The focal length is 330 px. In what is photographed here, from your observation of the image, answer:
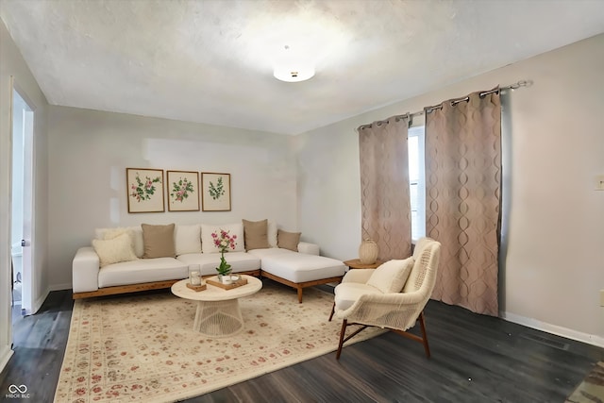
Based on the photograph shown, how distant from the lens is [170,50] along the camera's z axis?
8.95ft

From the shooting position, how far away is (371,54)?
2832 millimetres

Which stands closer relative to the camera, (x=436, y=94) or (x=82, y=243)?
(x=436, y=94)

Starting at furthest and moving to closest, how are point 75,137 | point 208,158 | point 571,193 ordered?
point 208,158 > point 75,137 > point 571,193

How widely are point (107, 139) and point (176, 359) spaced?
3523 millimetres

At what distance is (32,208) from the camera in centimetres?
338

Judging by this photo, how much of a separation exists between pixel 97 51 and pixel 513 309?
4.35 m

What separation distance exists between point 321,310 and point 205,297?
4.20 ft

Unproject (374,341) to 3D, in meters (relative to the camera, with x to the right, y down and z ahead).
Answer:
(0.59, 1.14, 2.66)

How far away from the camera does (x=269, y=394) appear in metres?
1.93

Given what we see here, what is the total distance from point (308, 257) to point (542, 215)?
8.43 feet

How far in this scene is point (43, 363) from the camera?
227cm

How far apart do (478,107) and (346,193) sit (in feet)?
7.11

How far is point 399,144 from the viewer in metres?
4.04

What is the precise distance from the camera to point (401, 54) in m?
2.84

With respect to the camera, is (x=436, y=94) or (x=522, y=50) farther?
(x=436, y=94)

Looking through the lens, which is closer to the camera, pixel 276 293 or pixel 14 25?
pixel 14 25

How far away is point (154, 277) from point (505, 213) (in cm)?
382

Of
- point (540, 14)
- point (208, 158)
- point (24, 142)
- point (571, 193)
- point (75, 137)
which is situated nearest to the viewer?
point (540, 14)

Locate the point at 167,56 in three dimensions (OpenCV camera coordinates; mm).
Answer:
(-1164, -1258, 2834)

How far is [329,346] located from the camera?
8.38ft

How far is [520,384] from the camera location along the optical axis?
2.04 metres

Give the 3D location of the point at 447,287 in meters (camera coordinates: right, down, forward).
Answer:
(1.54, 0.91, 3.46)
